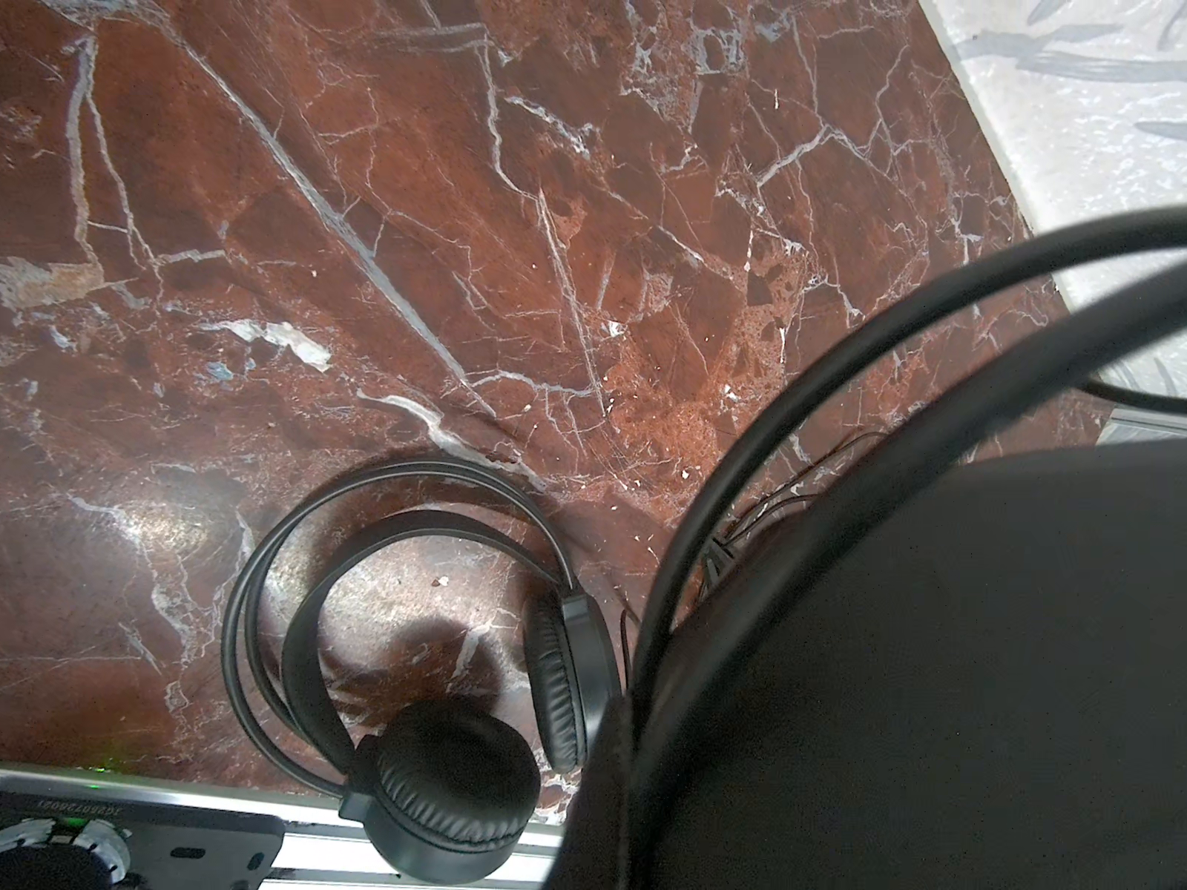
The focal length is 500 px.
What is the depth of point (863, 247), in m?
0.444
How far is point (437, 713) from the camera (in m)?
0.324
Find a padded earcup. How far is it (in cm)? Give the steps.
Position in the image: (455, 767)
Endpoints: (379, 739), (531, 815)
Size in pixels = sqrt((531 - 379)**2 + (815 - 739)**2) = 170 px
Real size ~ 9.7 cm
Distance = focal length * real size / size in pixels = 500 * 9.7 / 170 = 28.5 cm
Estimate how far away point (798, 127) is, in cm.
38.7
